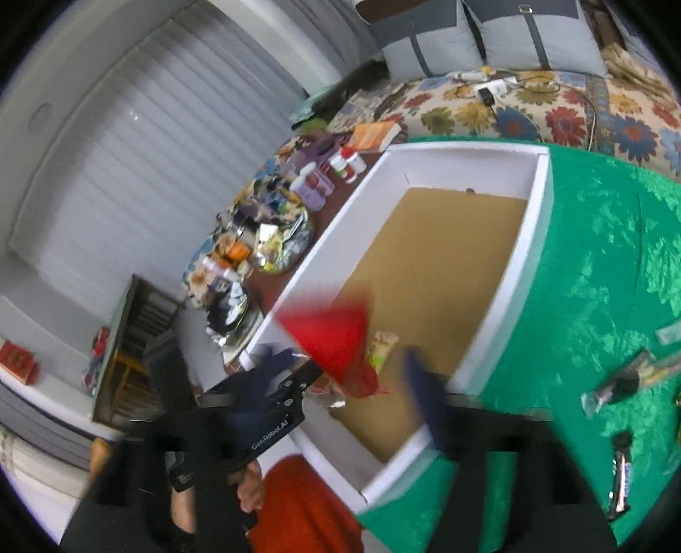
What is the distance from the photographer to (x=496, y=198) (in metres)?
0.358

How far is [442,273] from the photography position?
1.205ft

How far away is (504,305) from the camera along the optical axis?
0.657ft

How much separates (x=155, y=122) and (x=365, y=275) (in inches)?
107.05

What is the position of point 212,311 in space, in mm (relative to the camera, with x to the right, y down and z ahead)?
(-399, 93, 771)

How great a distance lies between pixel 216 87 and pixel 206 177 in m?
0.992

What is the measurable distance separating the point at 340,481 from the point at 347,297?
30.8cm

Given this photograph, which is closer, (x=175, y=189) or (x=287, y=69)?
(x=287, y=69)

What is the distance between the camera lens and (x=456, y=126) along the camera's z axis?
2.282 feet

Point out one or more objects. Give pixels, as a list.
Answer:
- red packet (336, 340)
- green cloth (596, 264)

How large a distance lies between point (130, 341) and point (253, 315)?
2.680 metres

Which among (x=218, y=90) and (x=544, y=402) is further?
(x=218, y=90)

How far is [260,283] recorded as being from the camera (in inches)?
33.33

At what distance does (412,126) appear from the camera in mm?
847

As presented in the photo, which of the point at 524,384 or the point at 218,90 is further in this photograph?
the point at 218,90

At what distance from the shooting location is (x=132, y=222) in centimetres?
201.2

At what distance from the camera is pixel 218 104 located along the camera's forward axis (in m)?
2.012

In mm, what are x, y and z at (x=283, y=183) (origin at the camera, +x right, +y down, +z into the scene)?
(-197, -367, 909)
